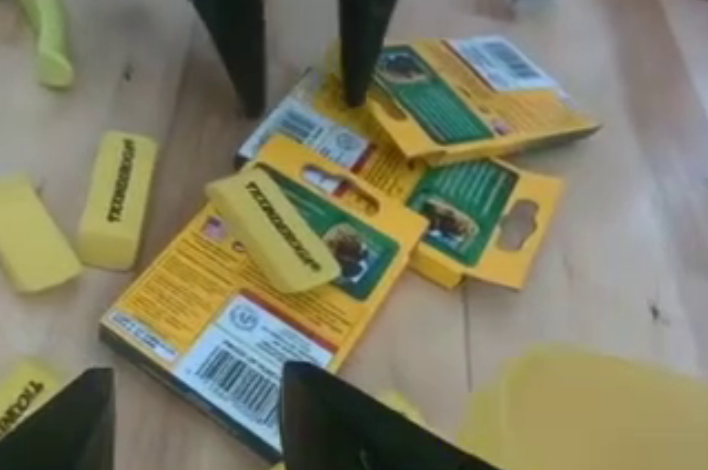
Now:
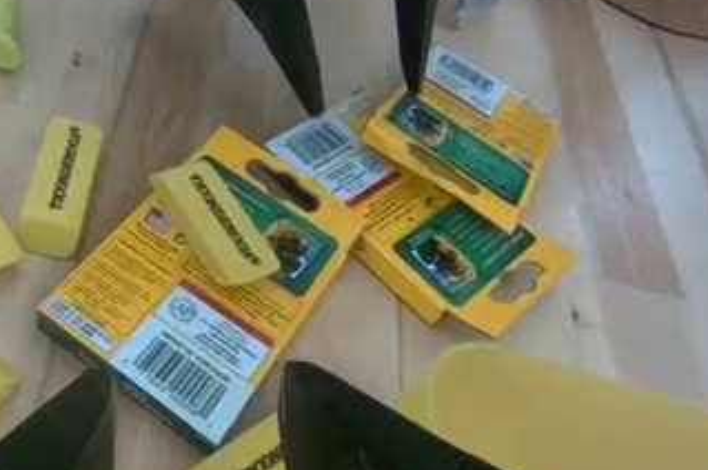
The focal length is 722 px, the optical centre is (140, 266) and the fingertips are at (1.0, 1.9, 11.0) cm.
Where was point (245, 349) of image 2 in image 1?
[308, 356]
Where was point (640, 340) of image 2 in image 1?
out of view
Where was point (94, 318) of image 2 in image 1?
[155, 329]
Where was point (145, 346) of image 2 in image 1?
[207, 356]
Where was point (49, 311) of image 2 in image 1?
[111, 324]
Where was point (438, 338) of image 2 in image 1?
[507, 339]
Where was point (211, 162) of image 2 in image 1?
[266, 170]
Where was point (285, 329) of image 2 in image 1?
[348, 334]
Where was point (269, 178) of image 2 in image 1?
[326, 183]
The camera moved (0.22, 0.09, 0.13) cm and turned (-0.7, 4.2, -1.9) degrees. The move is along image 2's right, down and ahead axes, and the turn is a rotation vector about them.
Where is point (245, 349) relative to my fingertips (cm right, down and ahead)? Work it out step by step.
In image 1: (308, 356)
Lens distortion: small
With the camera's turn undone = (308, 356) rotated by (0.7, -4.2, 1.9) degrees = (250, 350)
Shift in x = 250 − 245 = 5 px, too small to triangulate
Depth by eye ≈ 23.7 cm
Right of the camera = (x − centre x) × depth / focal length = (245 − 140) × 23.7 / 722 = 3.4 cm
Down from the camera = (y − centre y) × depth / focal length = (349 − 266) × 23.7 / 722 = 2.7 cm
From the fingertips = (right, down, depth) − fingertips = (3.4, 2.7, 23.7) − (1.0, 1.9, 11.0) = (2.4, 0.8, 12.7) cm
Between the fingers? no
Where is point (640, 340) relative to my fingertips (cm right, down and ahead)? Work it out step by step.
In image 1: out of view, so can't triangulate
Depth by eye ≈ 28.7 cm
Right of the camera ≈ 20.2 cm
Down from the camera ≈ 3.0 cm
From the fingertips = (right, down, depth) − fingertips = (20.2, 3.0, 28.7) − (1.0, 1.9, 11.0) = (19.2, 1.1, 17.7) cm
Between the fingers? no
